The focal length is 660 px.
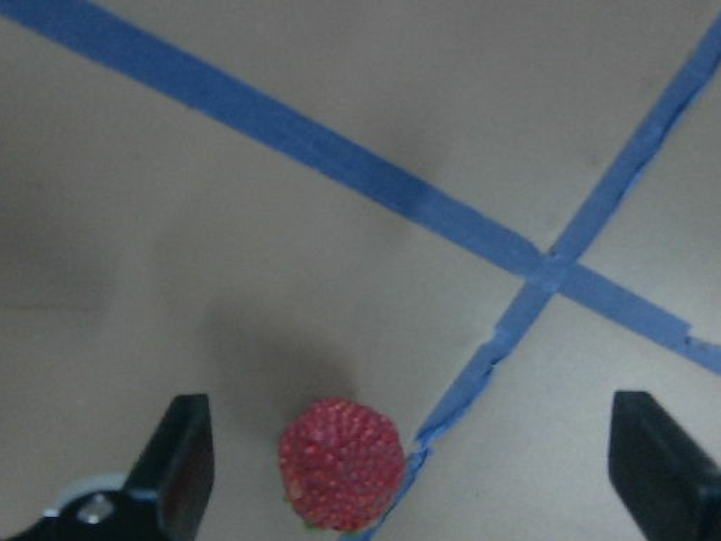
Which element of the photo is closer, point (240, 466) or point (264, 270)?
point (264, 270)

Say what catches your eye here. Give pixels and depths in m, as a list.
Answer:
- strawberry (342, 465): 0.152 m

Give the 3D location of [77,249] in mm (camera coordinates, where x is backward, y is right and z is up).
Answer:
(-144, -61, 5)

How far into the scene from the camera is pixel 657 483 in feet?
0.397

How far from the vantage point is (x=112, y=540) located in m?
0.094

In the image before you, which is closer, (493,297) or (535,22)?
(535,22)

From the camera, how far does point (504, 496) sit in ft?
0.695

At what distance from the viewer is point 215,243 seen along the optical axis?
0.150 metres

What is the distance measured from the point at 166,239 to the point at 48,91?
0.125ft

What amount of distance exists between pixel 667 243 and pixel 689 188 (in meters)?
0.016

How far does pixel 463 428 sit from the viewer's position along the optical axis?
0.194 meters

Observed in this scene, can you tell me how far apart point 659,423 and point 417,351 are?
6.6 centimetres

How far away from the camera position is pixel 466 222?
6.41 inches

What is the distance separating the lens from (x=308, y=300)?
163 mm

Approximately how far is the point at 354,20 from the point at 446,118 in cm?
3.0

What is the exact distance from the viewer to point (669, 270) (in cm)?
18.5

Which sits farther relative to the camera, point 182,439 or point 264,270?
point 264,270

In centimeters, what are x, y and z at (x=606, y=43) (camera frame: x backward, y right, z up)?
(-15.0, 5.6, 5.2)
